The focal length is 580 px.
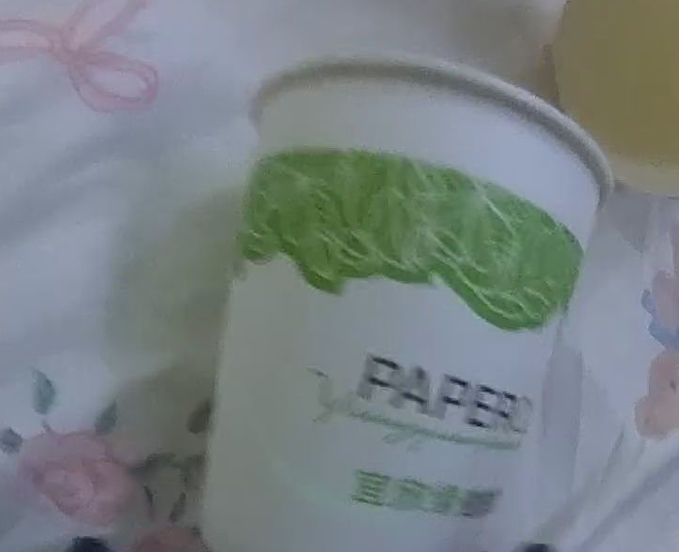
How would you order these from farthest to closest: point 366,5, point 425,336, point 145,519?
1. point 366,5
2. point 145,519
3. point 425,336

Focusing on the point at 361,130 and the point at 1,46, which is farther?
the point at 1,46

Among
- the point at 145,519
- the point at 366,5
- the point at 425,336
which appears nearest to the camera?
the point at 425,336

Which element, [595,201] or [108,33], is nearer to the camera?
[595,201]

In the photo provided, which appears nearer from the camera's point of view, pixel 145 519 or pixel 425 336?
pixel 425 336

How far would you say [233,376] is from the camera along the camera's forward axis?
9.3 centimetres

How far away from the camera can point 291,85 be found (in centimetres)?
9.4

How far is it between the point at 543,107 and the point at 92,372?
0.327ft

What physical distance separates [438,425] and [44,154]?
0.331 ft

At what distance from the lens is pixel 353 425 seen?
82 mm

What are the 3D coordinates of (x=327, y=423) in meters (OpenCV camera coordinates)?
(-0.002, 0.021, 0.083)

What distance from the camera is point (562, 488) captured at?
0.147 m

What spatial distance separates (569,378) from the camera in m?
0.155

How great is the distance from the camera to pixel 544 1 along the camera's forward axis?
0.178 metres

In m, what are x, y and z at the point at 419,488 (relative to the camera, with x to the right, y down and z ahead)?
(0.012, 0.032, 0.083)

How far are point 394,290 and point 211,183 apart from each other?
0.066 meters

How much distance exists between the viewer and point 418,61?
8.2cm

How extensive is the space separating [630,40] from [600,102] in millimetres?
23

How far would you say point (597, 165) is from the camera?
3.66 inches

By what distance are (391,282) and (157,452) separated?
0.221 feet

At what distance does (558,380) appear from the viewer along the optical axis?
0.154 meters

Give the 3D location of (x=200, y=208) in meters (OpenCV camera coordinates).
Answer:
(-0.031, -0.016, 0.129)

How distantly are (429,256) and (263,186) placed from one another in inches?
1.19
